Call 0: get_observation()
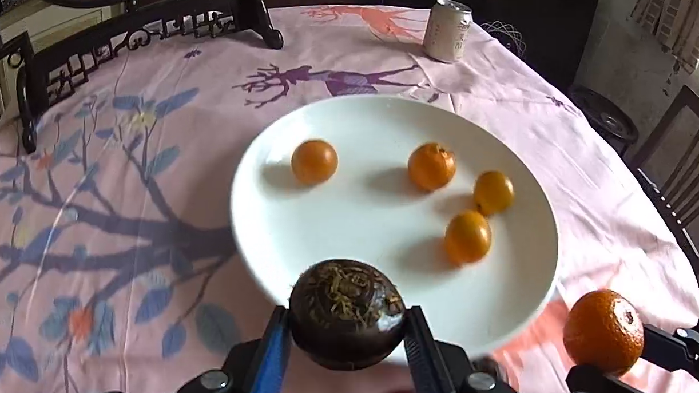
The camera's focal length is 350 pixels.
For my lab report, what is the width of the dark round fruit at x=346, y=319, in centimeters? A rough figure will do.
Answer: 4
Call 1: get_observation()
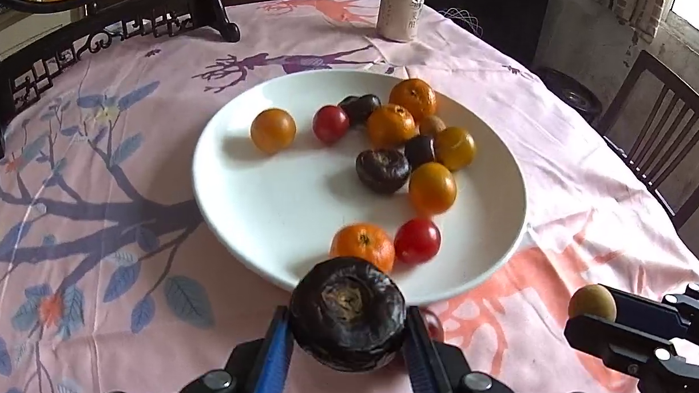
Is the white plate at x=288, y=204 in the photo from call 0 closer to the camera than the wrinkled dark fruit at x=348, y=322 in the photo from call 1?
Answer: nope
